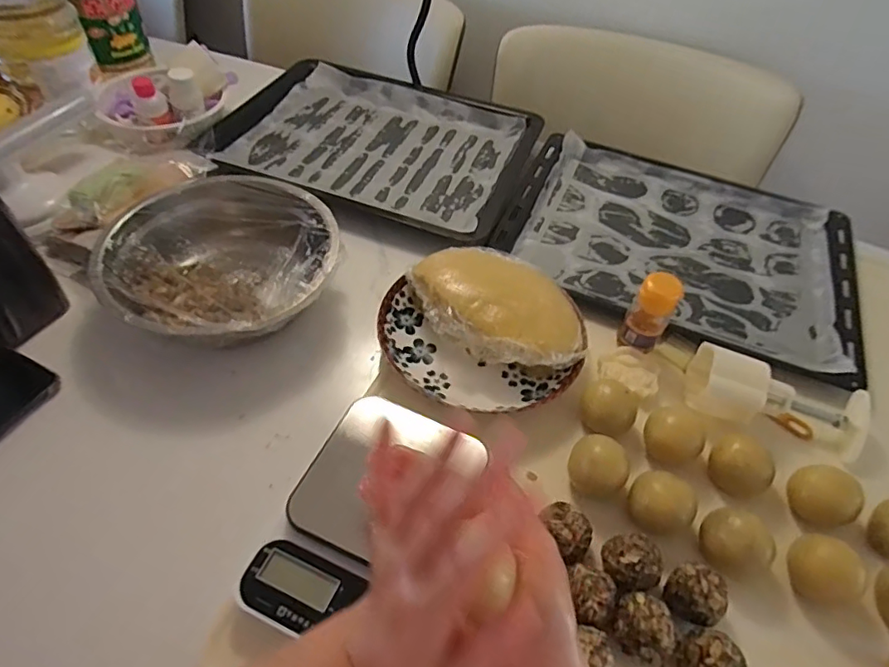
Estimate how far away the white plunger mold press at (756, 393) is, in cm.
48.9
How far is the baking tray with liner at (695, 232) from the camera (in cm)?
65.8
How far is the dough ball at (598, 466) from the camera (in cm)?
44.3
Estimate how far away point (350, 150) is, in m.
0.72
